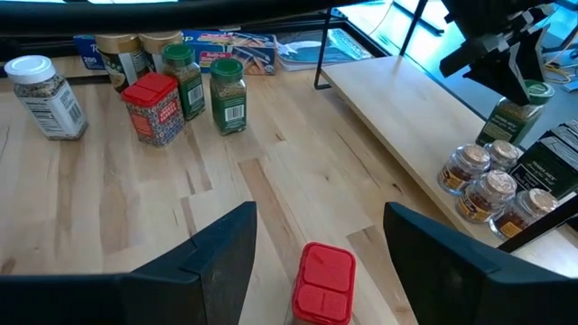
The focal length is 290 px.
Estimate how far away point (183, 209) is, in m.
0.362
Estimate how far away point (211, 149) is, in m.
0.435
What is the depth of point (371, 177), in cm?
43.5
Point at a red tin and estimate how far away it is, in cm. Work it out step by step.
Location: (322, 282)
Opposite edges: (294, 281), (354, 287)
Size in pixels = √((354 - 294)² + (287 - 281)²) = 60 px
Physical size ≈ 5.1 cm
Distance = focal length × physical size / size in pixels = 290 × 5.1 / 60 = 24.6 cm
